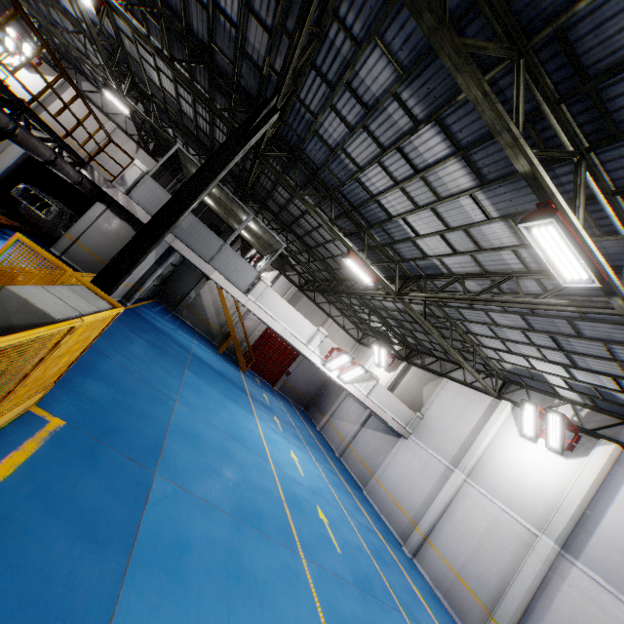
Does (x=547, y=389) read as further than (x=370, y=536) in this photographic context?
Yes

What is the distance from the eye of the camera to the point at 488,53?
4461 millimetres

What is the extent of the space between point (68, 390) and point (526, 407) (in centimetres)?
1536

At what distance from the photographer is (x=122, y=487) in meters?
5.31

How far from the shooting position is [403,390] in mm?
20750

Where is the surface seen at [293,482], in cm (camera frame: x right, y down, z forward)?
(-65, 613, 1124)

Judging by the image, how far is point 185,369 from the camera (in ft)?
45.5

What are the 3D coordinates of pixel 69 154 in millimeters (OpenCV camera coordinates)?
(-8391, -5453, 10805)

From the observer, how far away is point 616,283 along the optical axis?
5586mm

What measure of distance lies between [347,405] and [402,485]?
8.87m

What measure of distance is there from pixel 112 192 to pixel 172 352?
7112 millimetres

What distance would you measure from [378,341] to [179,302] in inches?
653

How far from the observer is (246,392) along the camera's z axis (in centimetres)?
1836

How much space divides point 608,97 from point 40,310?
312 inches

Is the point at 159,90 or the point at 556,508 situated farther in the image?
the point at 159,90

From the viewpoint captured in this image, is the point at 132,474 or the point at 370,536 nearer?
the point at 132,474

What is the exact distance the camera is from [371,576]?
909 centimetres

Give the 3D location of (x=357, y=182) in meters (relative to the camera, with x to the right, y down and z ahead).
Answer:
(1.49, -4.25, 10.27)

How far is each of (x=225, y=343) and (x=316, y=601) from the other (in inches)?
725

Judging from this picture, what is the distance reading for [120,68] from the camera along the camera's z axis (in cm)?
1574

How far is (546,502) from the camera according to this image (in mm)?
11055

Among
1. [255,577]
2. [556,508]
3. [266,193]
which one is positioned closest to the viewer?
[255,577]

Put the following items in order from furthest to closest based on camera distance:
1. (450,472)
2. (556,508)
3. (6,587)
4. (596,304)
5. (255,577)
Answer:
(450,472)
(556,508)
(596,304)
(255,577)
(6,587)
